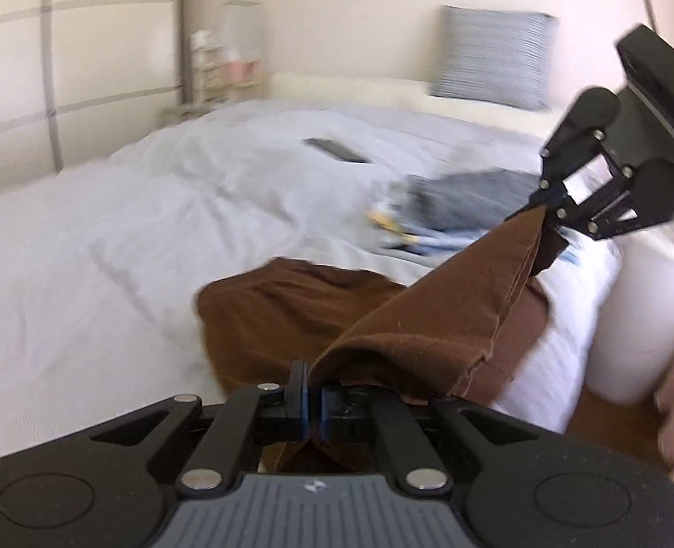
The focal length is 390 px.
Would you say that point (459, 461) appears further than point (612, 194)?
No

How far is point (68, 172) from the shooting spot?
0.968 metres

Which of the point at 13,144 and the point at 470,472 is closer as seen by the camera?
the point at 470,472

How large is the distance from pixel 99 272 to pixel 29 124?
1.837 meters

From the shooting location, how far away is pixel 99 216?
0.653m

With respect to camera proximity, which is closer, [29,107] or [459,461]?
[459,461]

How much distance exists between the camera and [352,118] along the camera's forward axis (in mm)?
1122

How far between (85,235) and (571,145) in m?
0.722

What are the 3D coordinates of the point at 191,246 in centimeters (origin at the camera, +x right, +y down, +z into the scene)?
(-22.3, -4.3, 55.5)

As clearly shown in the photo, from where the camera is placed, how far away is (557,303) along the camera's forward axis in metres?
0.430

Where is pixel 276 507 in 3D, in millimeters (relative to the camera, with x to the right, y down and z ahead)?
(-10, 39, 55)

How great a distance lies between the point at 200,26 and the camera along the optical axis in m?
2.005

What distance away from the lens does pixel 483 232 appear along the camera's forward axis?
0.516 m

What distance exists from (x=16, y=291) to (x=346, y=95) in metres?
1.404

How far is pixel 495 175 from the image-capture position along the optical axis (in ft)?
2.104

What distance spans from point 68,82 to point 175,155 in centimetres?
145.1

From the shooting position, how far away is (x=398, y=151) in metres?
0.886

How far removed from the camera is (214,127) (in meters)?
1.032

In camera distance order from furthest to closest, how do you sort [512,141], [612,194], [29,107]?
[29,107] → [512,141] → [612,194]

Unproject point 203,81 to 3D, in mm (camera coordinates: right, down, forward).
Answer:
(-834, -1231, 2101)

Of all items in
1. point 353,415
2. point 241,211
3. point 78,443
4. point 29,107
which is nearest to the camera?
point 78,443

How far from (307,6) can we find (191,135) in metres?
1.118

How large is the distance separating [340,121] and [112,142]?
1.679m
